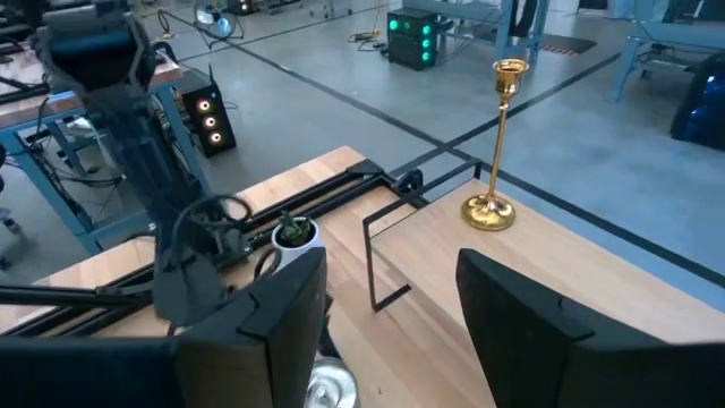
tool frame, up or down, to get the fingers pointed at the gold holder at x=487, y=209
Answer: down
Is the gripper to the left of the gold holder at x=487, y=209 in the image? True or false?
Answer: true
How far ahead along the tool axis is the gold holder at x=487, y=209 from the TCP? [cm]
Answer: 33.4 cm
